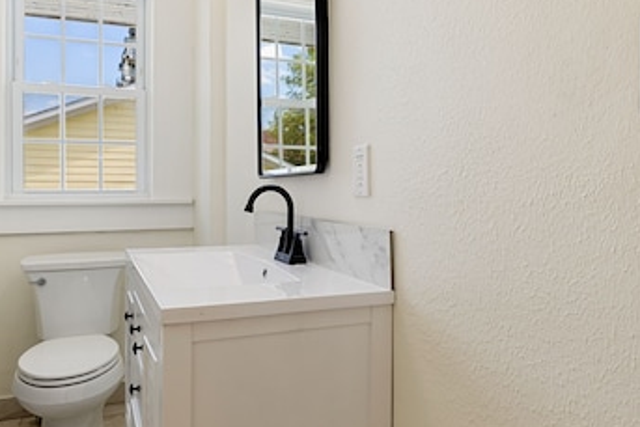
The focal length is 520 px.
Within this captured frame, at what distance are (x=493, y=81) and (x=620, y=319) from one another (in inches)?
16.9

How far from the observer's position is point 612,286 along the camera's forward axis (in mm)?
693

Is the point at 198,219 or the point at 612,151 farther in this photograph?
the point at 198,219

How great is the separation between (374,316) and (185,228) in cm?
186

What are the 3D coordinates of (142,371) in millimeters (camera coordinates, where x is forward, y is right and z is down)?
(1310, -445, 398)

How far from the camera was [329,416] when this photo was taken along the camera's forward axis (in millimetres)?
1123

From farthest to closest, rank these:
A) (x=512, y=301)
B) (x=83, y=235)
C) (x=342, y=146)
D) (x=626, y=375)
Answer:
1. (x=83, y=235)
2. (x=342, y=146)
3. (x=512, y=301)
4. (x=626, y=375)

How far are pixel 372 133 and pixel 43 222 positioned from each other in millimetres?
1962

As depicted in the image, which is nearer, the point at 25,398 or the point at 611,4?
the point at 611,4

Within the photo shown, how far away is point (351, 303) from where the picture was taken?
115 centimetres

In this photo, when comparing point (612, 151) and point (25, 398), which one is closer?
point (612, 151)

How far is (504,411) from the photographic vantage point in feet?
2.87

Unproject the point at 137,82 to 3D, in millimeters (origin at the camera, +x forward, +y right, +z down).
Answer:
(2824, -998, -715)

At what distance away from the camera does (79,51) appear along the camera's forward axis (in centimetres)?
272

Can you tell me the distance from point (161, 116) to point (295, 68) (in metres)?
1.34

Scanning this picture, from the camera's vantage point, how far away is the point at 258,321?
3.43 feet

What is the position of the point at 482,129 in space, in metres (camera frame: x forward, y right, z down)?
(0.92, 0.29, -0.15)

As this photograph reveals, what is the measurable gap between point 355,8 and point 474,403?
0.98 metres

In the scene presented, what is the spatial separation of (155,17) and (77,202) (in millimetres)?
1048

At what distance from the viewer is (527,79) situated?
82cm

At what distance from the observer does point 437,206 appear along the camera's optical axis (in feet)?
3.42

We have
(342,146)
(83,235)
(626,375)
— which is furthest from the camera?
(83,235)

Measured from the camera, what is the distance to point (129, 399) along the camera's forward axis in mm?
1597
